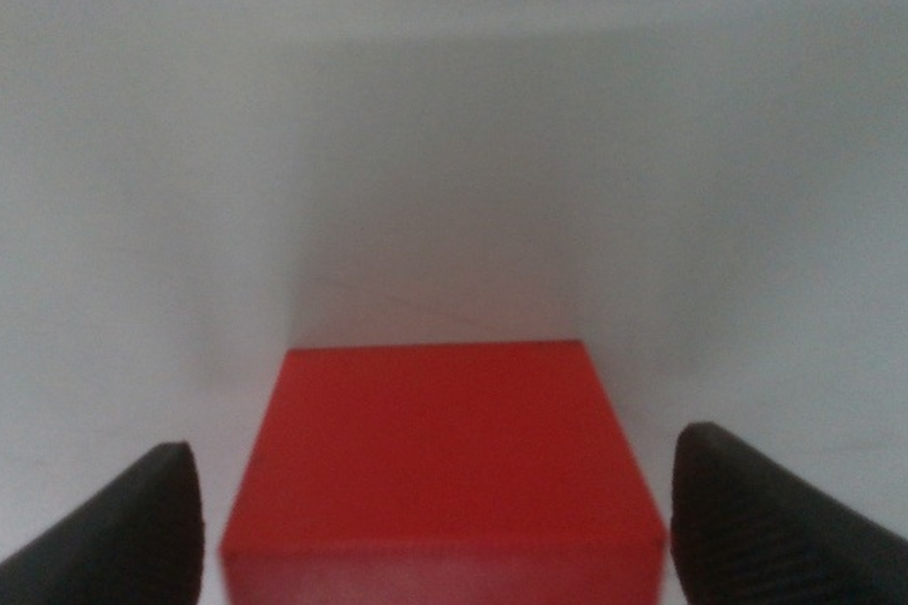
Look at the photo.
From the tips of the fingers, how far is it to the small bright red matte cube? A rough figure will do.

12 millimetres.

